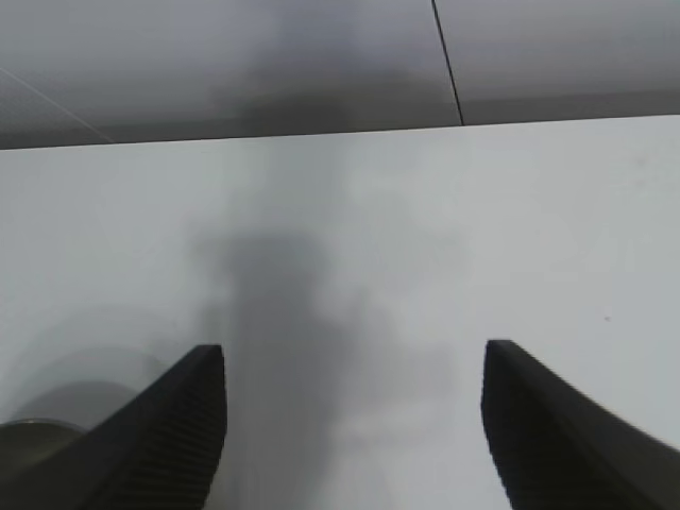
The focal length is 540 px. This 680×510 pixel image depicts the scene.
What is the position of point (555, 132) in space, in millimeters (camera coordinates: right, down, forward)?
(153, -80, 398)

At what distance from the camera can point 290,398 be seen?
1.164 ft

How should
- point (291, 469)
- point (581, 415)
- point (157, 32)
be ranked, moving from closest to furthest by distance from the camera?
1. point (581, 415)
2. point (291, 469)
3. point (157, 32)

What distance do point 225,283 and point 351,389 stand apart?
0.120m

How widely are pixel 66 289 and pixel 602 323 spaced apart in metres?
0.378

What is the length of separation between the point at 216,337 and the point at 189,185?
132 millimetres

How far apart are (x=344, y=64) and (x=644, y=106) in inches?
11.53

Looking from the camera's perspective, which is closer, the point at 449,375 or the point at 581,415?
the point at 581,415

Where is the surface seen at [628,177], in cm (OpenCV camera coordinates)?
(19.3, -4.4, 37.2)

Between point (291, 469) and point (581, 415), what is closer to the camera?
point (581, 415)

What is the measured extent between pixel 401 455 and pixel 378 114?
349 millimetres

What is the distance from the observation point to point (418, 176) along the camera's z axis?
16.11 inches

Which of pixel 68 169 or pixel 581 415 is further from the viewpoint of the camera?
pixel 68 169

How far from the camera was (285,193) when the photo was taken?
0.426 metres

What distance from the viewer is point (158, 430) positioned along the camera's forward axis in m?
0.085

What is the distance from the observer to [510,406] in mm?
104

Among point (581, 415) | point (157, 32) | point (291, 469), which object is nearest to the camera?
point (581, 415)

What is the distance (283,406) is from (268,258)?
0.350ft

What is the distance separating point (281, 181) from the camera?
43.2cm

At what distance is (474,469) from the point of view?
31.3cm

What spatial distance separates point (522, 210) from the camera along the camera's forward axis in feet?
1.243

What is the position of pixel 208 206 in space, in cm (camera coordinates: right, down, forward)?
(-10.6, -2.9, 42.7)

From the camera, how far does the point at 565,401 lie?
9.1cm
